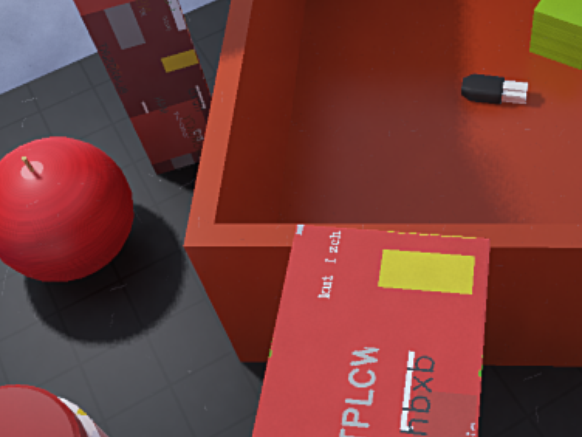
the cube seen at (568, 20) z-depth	0.51 m.
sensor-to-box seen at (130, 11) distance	0.44 m.
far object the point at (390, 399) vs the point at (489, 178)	The point at (489, 178).
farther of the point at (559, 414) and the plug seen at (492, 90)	The plug seen at (492, 90).
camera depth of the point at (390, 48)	0.57 m.
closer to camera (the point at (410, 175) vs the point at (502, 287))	The point at (502, 287).
